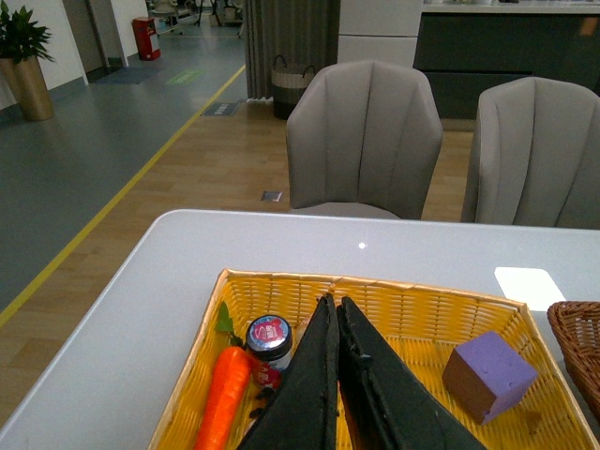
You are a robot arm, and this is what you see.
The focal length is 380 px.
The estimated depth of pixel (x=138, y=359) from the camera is 46 centimetres.
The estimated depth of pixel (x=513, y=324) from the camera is 45 centimetres.
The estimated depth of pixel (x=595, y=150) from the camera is 94 centimetres.
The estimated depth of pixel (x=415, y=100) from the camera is 94 centimetres.
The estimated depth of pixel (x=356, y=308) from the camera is 9 centimetres.
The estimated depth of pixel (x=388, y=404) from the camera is 6 centimetres.
